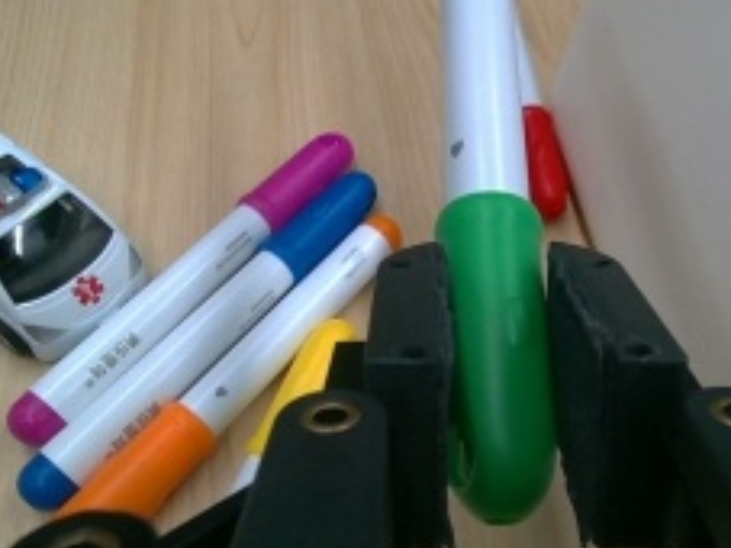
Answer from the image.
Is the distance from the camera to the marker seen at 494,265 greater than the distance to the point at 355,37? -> No
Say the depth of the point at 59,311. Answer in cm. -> 19.6cm
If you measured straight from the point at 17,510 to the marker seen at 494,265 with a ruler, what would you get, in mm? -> 147mm
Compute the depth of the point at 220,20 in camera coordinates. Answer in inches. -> 11.5in
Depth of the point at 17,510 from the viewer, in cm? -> 18.8cm
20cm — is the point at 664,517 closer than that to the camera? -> Yes
